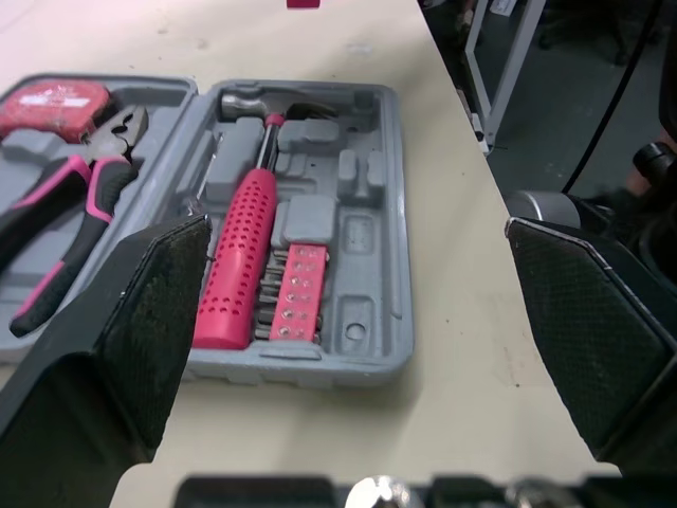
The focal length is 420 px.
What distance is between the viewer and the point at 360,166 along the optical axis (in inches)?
8.85

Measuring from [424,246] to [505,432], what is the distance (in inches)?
3.55

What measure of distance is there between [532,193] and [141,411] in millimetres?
373

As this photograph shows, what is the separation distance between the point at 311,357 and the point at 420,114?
0.212 m

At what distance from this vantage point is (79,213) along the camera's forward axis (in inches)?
8.12

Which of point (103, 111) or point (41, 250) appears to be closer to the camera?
point (41, 250)

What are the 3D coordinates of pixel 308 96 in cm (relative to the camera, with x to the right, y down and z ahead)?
(-1.9, -9.6, 25.4)

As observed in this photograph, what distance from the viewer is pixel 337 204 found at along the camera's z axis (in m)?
0.200

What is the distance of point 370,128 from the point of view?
0.849 ft

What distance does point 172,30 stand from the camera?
1.276ft

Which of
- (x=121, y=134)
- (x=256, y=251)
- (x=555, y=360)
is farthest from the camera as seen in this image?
(x=121, y=134)

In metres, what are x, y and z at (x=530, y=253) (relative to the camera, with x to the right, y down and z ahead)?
(0.042, 0.000, 0.090)

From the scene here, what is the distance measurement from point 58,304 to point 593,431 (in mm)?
180

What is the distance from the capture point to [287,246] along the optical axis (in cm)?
17.6

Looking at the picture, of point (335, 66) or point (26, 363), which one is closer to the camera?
point (26, 363)

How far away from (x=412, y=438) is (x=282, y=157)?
15.8 cm

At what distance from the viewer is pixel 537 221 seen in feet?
0.298

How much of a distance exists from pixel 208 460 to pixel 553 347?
0.109 meters

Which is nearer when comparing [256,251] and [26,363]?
[26,363]

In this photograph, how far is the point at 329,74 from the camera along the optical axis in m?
0.332

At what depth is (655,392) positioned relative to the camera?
5.7cm

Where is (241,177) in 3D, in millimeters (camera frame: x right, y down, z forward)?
(-49, -38, 209)

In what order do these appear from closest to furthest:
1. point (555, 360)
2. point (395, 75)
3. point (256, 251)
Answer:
point (555, 360)
point (256, 251)
point (395, 75)
